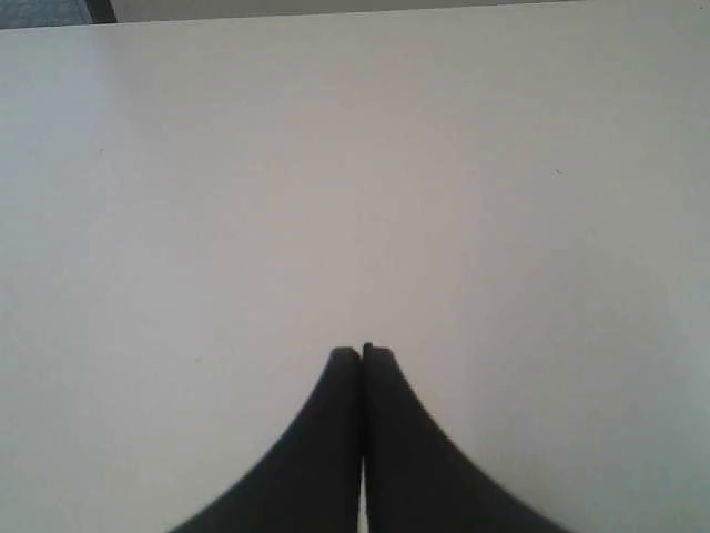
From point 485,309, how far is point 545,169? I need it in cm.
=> About 15.1 cm.
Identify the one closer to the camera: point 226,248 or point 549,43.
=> Point 226,248 is closer to the camera.
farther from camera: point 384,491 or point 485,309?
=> Point 485,309 is more distant.
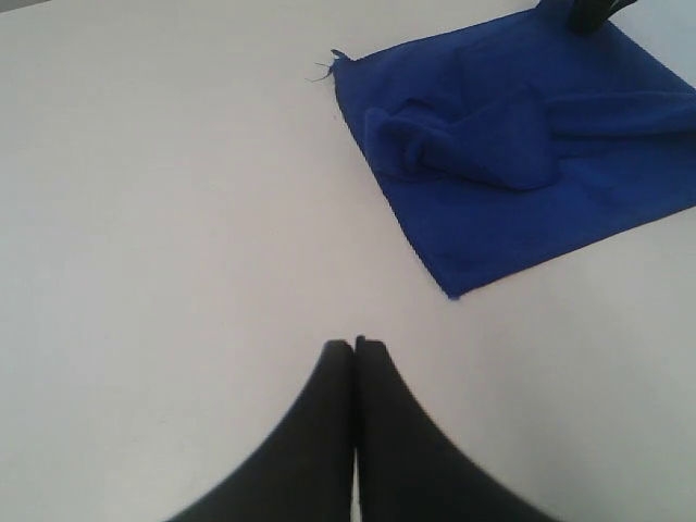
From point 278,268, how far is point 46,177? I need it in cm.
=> About 25.4 cm.
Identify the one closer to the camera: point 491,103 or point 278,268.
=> Point 278,268 is closer to the camera.
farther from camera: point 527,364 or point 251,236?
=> Point 251,236 is more distant.
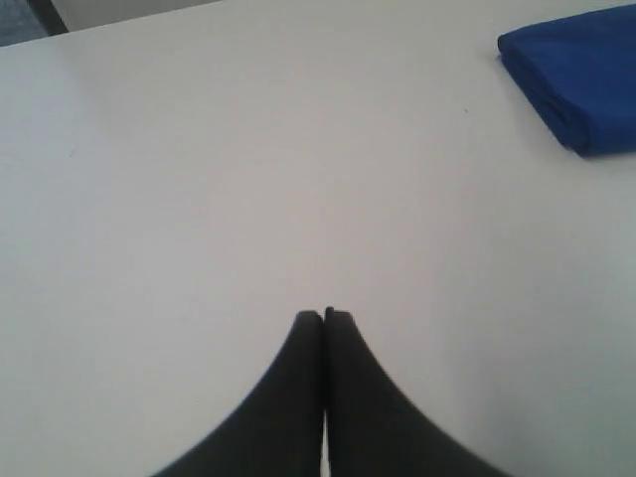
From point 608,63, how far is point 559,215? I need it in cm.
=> About 17.4 cm.
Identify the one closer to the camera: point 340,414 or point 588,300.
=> Point 340,414 is closer to the camera.
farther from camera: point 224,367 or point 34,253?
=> Point 34,253 is more distant.
